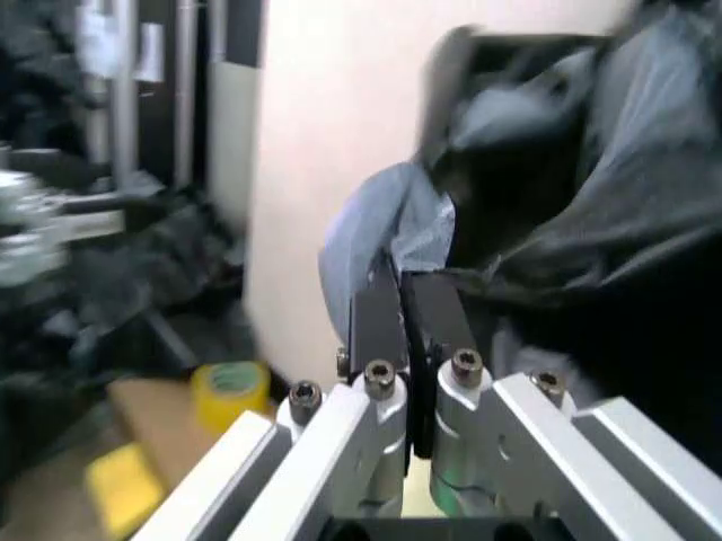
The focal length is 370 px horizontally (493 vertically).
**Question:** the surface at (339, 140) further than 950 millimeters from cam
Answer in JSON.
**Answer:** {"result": false}

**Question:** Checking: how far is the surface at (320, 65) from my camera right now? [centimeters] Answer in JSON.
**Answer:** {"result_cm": 62.2}

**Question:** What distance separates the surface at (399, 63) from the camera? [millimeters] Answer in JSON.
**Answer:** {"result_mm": 533}

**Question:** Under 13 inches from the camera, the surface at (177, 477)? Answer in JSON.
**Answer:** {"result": false}

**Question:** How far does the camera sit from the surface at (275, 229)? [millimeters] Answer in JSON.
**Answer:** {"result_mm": 729}

